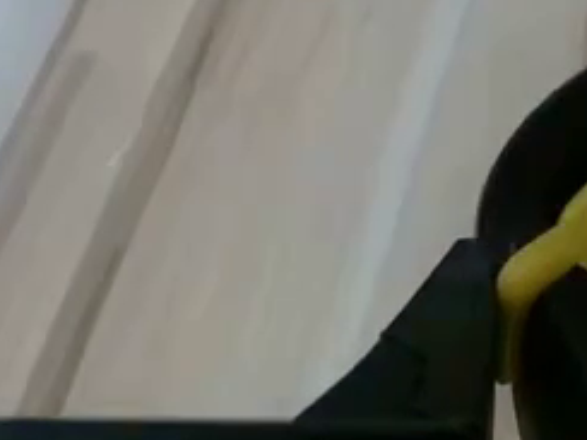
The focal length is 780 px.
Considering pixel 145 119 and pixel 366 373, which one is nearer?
pixel 366 373

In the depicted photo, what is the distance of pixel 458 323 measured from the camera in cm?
7.7

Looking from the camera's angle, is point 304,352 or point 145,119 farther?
point 145,119

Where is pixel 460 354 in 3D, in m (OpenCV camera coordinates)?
(0.015, 0.012, 0.070)

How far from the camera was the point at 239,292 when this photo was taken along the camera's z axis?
22.2 cm

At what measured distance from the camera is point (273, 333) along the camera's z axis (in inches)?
8.49

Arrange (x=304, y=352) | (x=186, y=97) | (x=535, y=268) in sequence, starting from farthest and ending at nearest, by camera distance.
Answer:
1. (x=186, y=97)
2. (x=304, y=352)
3. (x=535, y=268)

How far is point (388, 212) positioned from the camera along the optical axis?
0.701 feet

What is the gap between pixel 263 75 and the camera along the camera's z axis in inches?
9.40

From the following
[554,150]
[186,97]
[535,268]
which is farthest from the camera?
[186,97]

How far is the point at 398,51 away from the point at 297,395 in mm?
101

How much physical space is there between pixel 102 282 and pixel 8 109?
0.234ft

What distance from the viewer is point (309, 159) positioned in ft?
0.742

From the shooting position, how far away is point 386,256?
0.211 meters

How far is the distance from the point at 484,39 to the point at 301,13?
0.058 metres

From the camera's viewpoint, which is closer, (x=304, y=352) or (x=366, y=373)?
(x=366, y=373)

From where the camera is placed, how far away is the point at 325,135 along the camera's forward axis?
22.7cm

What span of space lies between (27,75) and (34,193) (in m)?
0.042

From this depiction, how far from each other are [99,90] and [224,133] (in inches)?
1.87

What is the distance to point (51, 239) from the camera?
0.247 m

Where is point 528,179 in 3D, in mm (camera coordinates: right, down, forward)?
(38, -6, 123)

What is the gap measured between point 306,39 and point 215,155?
0.045 metres

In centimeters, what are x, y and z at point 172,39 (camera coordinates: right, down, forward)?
(-3.8, -5.8, 25.3)
